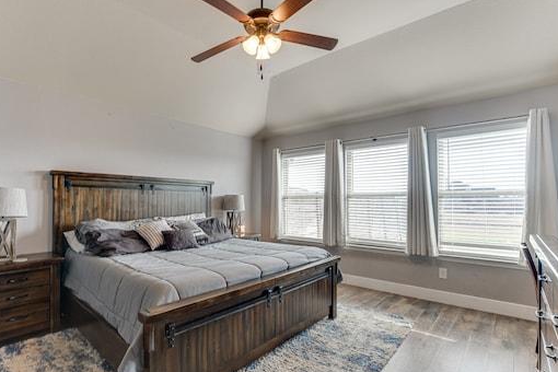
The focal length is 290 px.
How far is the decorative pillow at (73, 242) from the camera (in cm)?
306.2
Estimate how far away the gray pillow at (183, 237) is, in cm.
322.3
